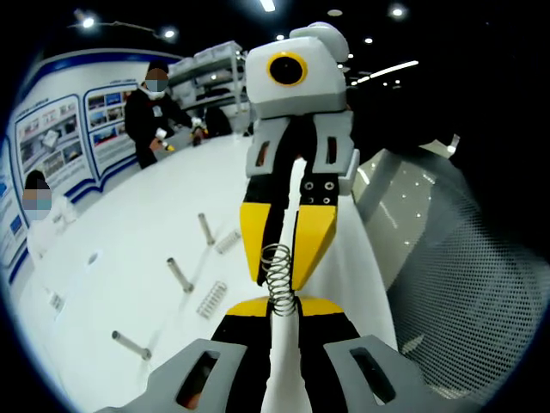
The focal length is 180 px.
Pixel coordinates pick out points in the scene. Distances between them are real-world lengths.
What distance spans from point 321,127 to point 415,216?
214 mm

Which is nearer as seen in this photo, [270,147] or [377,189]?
[270,147]

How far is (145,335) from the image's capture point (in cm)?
14.3

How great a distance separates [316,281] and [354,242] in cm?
9.8

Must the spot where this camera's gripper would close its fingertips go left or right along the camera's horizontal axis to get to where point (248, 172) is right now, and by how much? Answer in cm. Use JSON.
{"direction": "left", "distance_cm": 2.5}

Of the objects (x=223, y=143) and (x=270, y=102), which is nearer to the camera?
(x=270, y=102)

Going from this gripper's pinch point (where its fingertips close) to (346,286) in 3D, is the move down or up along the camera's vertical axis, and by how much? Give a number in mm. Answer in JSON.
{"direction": "down", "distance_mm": 36}

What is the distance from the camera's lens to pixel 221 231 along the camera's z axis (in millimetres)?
326

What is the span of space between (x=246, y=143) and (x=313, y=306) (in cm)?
114.4

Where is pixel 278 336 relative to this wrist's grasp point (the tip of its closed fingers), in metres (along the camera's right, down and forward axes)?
(-0.005, 0.073, 0.043)

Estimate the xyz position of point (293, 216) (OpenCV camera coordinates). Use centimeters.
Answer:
(2.7, 1.0, 34.8)

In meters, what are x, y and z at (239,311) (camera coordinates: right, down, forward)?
(-0.021, 0.052, 0.083)

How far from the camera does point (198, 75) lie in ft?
6.81

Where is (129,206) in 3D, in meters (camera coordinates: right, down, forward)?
(-0.529, -0.018, 0.485)

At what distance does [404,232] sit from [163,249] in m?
0.42

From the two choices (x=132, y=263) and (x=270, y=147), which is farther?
(x=132, y=263)

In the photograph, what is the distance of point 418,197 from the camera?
222mm

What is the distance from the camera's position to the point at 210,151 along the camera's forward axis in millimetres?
1044

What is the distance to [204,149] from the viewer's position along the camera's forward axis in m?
1.16

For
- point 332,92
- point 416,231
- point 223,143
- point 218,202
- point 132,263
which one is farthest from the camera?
point 223,143

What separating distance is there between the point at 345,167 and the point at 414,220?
8.15 inches

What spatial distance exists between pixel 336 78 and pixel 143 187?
0.84 metres

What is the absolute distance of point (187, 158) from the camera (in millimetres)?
968

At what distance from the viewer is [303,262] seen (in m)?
0.09

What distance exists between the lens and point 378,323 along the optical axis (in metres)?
0.15

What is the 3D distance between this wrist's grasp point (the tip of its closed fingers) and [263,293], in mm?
106

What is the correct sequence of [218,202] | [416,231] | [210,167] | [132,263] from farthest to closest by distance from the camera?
[210,167] > [218,202] > [132,263] > [416,231]
